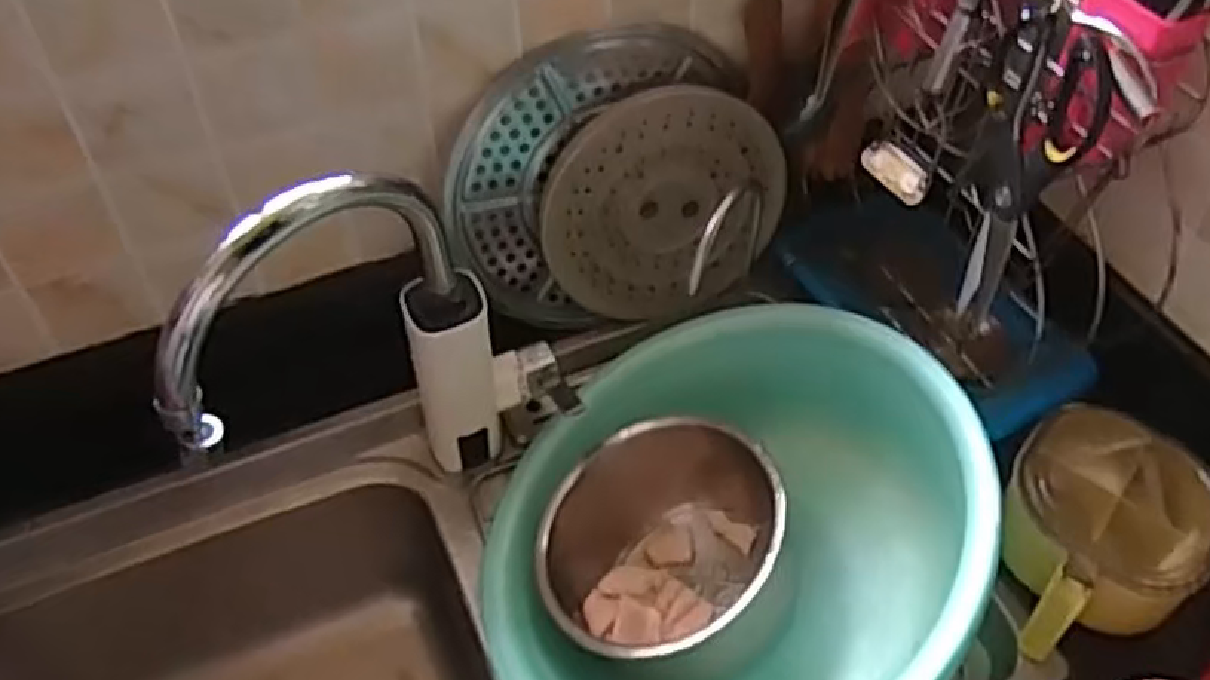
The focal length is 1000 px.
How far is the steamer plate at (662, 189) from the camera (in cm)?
86.7
